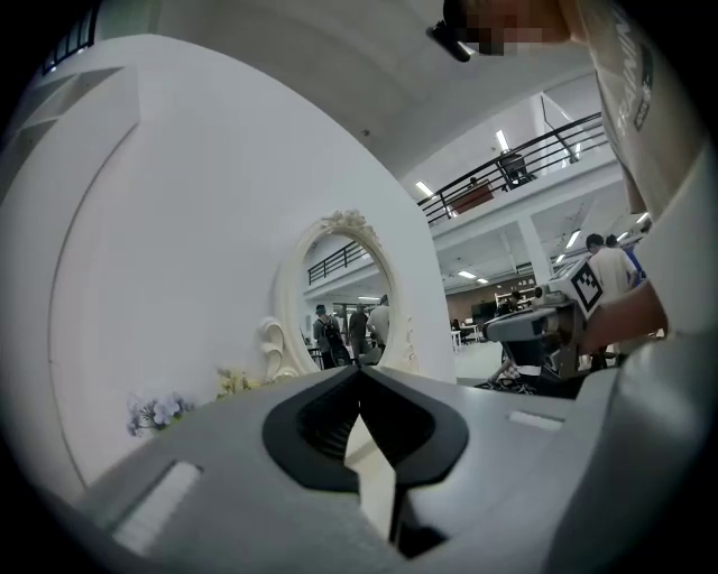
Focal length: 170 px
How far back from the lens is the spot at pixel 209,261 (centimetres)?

It's roughly 36.9 cm from the lens.

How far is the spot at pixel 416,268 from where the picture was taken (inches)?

Approximately 40.2 in.

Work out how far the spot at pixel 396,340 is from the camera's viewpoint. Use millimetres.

Maybe 721 mm.

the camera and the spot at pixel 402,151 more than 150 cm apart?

yes

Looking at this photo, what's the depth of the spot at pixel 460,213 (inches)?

I'd estimate 117.0 in.

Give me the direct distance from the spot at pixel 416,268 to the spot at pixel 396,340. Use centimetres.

Just about 49.9 cm.

